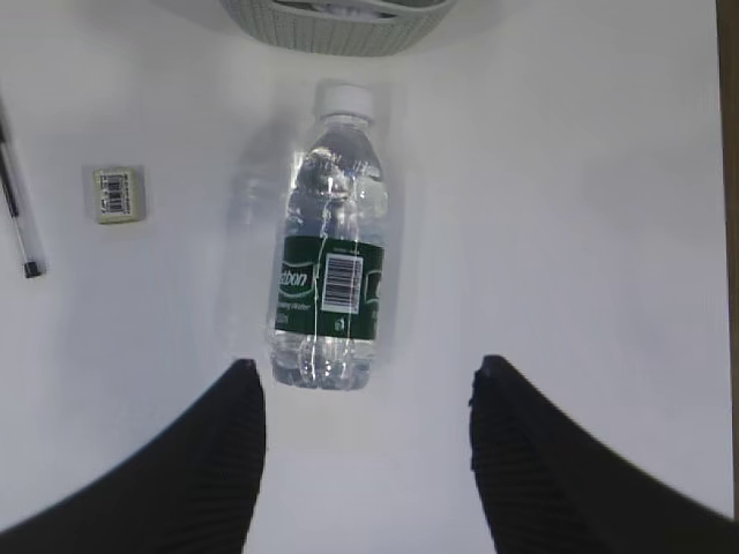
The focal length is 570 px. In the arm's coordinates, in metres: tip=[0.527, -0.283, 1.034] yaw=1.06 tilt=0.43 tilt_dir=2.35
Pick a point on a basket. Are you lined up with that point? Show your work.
Basket: pixel (340, 28)
Where the gripper would land: (315, 298)
Offset right in the image ≈ 0.015 m
Offset up in the image ≈ 0.151 m
Image right, in the arm's axes = (cos(yaw), sin(yaw)) = (cos(1.06), sin(1.06)) = (0.489, 0.872)
Image up, in the arm's axes = (-sin(yaw), cos(yaw)) = (-0.872, 0.489)
Move = offset right × image right + offset up × image up = 0.015 × (0.489, 0.872) + 0.151 × (-0.872, 0.489) = (-0.124, 0.087) m
Goal = tip + move = (0.527, -0.283) + (-0.124, 0.087) = (0.403, -0.196) m
Distance to move = √((-0.124)² + 0.087²) = 0.151 m
Lined up (within 0.02 m)? 0.151 ≥ 0.02, so no
